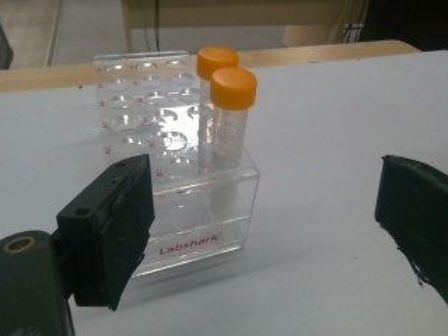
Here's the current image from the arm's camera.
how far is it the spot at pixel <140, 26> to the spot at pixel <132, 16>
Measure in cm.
around 5.2 centimetres

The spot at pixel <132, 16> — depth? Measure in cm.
around 138.4 centimetres

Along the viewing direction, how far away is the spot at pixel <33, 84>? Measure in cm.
around 38.1 centimetres

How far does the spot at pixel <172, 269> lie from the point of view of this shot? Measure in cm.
around 19.5 centimetres

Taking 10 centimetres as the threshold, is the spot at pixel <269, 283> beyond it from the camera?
yes

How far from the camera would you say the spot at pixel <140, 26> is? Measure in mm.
around 1412 millimetres

